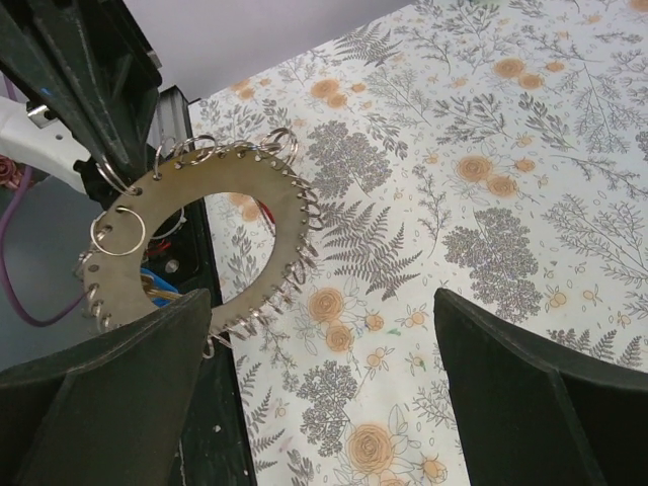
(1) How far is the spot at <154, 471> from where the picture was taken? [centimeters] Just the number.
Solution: 10.1
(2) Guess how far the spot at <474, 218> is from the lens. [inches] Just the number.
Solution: 17.2
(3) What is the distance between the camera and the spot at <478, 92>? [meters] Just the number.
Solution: 0.531
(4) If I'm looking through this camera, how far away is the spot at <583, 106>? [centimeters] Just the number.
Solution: 47.3
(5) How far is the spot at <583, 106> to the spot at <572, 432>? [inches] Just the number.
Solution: 20.8
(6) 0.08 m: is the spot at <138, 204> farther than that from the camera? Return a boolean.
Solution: true
